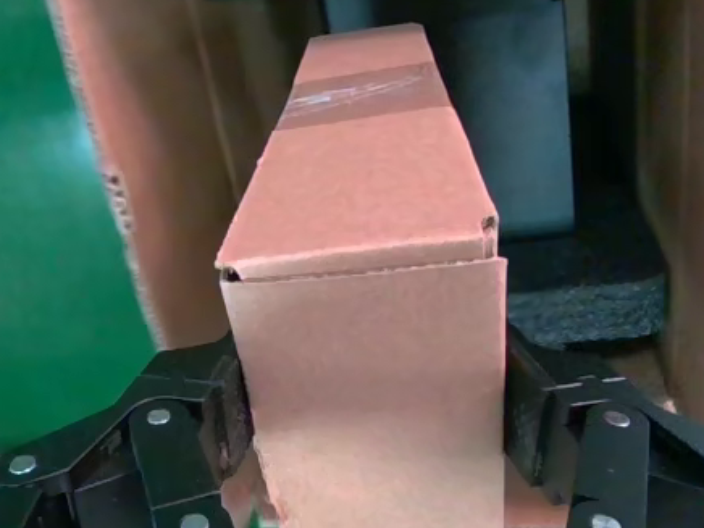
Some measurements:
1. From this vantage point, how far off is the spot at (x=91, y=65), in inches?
13.2 inches
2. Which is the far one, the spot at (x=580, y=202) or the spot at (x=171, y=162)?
the spot at (x=580, y=202)
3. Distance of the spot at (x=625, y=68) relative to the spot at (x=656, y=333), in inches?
8.1 inches
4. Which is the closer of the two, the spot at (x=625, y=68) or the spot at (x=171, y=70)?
the spot at (x=171, y=70)
